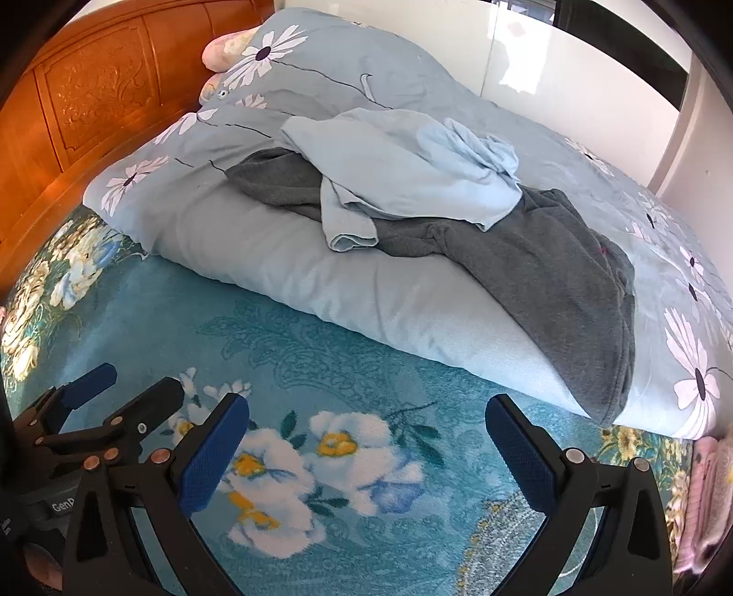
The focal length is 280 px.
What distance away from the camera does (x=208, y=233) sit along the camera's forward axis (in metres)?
0.248

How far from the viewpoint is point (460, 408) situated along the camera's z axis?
0.696 feet

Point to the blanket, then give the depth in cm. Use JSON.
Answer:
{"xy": [320, 358], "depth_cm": 23.4}

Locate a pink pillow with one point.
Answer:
(225, 46)

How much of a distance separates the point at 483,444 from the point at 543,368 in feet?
0.256

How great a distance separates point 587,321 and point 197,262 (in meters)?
0.373

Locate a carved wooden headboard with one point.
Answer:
(82, 101)

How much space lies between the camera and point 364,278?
227mm

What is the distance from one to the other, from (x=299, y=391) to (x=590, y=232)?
13.29 inches

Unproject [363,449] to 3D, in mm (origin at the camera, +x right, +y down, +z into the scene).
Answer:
(-3, 104, 194)

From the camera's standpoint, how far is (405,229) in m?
0.256

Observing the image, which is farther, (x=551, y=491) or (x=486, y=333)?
(x=486, y=333)

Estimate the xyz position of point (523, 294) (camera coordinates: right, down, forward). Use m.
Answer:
(0.134, -0.014, 0.216)

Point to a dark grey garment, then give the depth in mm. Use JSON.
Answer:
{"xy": [549, 274], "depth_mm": 219}

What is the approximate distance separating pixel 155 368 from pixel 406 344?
0.243 m

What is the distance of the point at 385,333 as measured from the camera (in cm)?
22.1

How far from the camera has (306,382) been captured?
22.1 cm

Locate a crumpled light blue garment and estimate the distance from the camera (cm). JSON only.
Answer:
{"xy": [412, 169], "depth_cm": 27.5}

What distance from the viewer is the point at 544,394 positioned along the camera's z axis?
0.201m

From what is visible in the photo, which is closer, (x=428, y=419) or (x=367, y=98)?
(x=428, y=419)

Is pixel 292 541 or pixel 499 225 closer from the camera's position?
pixel 292 541

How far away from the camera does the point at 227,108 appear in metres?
0.414
